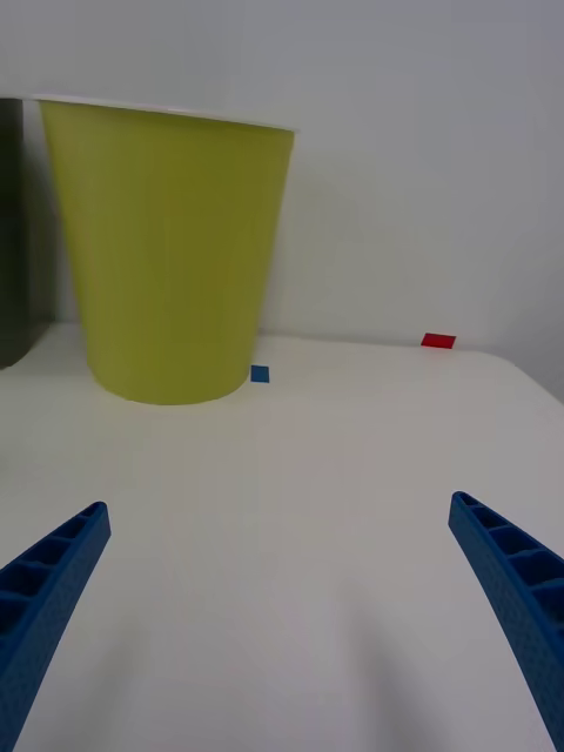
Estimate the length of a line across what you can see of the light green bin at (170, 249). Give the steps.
Real size: about 22.8 cm
Edge pixels: (134, 399), (168, 113)
Size in pixels = sqrt((168 - 134)^2 + (399 - 113)^2) = 288 px
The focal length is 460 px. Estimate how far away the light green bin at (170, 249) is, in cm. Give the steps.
Depth = focal length * real size / size in pixels = 460 * 22.8 / 288 = 36.4 cm
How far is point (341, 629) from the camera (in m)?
0.237
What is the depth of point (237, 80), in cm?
43.9
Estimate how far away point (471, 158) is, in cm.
49.8
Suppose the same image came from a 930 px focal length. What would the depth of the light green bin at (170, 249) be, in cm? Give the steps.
Depth = focal length * real size / size in pixels = 930 * 22.8 / 288 = 73.6 cm
